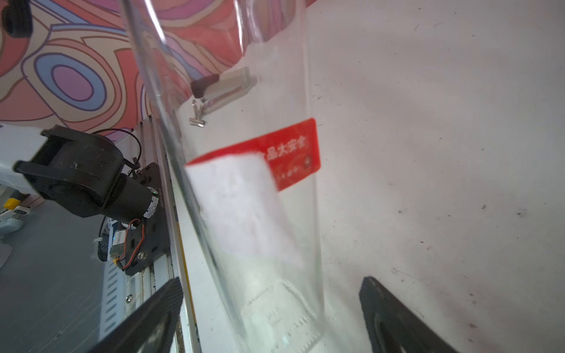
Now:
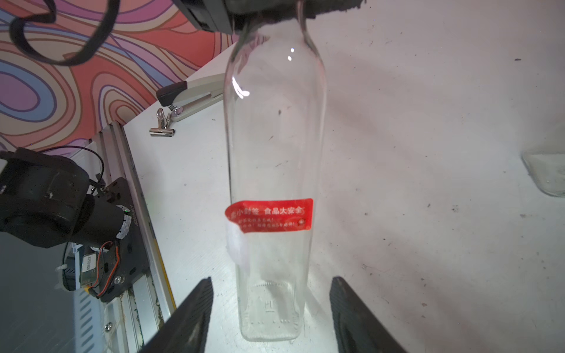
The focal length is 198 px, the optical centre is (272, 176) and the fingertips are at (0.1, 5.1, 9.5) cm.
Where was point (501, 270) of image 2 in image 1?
out of view
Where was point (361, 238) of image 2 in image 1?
[392, 238]
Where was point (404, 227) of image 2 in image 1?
[449, 230]
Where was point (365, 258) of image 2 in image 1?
[397, 261]
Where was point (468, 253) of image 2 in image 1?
[538, 267]
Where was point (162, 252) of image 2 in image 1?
[182, 235]
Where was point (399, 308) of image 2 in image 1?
[438, 325]
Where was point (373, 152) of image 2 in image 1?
[412, 143]
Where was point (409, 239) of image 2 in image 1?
[455, 245]
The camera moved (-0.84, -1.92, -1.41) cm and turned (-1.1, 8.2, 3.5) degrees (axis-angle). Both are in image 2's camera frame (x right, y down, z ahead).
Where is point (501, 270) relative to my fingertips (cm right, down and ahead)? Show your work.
Same point in image 1: out of view, so can't triangulate
Depth ≈ 18.2 cm
Right of the camera ≈ 21.1 cm
Down from the camera ≈ 8.1 cm
From the fingertips = (right, down, depth) − fingertips = (21.1, 8.1, 18.2) − (0.1, 5.1, 9.5) = (21.0, 3.0, 8.7) cm
Would the fingertips close on that exact spot? no
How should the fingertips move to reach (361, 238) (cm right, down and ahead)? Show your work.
Same point in image 1: (392, 238)
Lens distortion: small
With the camera's turn undone = (392, 238) rotated by (1.1, -8.2, -3.5) degrees = (359, 224)
Parallax in y = 224 − 238 = -14 px
Pixels from centre = 224 − 176 = 48 px
Depth = (focal length × move down − pixels from centre × move ahead) ÷ parallax = (198 × (-1.92) − 48 × (-1.41)) ÷ (-14) = (-380.16 − (-67.68)) ÷ (-14) = -312.48 ÷ (-14) = 22.3 cm
Right of the camera ≈ 10.0 cm
Down from the camera ≈ 6.6 cm
From the fingertips = (right, down, depth) − fingertips = (10.0, 6.6, 22.3) − (0.1, 5.1, 9.5) = (9.9, 1.5, 12.8) cm
Would the fingertips close on that exact spot? no
